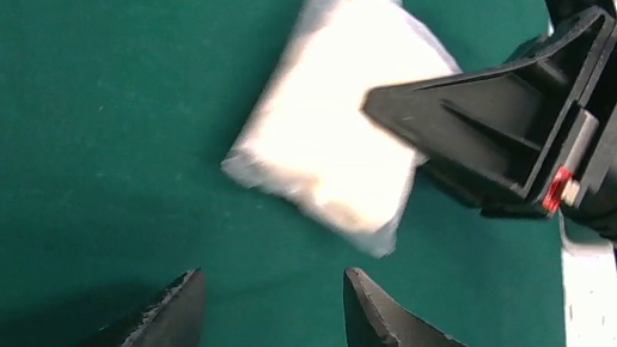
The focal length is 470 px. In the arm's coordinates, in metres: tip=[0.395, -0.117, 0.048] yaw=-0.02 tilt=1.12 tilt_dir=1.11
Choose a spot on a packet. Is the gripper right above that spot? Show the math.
Packet: at (336, 141)
Spot straight below the gripper: (206, 270)
Gap right in the picture ≈ 0.038 m
Gap up in the picture ≈ 0.051 m
Picture right, in the arm's axes = (cos(yaw), sin(yaw)) = (cos(-0.02), sin(-0.02)) = (1.000, -0.020)
Picture up, in the arm's axes = (-sin(yaw), cos(yaw)) = (0.020, 1.000)
Move = gap right × picture right + gap up × picture up = 0.038 × (1.000, -0.020) + 0.051 × (0.020, 1.000) = (0.039, 0.050) m
New position = tip + move = (0.395, -0.117) + (0.039, 0.050) = (0.434, -0.067) m
Length of the move = √(0.039² + 0.050²) = 0.063 m
Lined up (within 0.02 m)? 0.063 ≥ 0.02, so no
